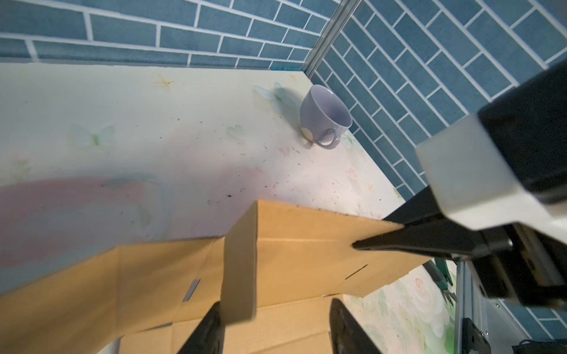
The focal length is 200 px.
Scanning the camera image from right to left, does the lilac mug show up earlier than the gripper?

yes

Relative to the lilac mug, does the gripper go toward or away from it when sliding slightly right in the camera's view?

toward

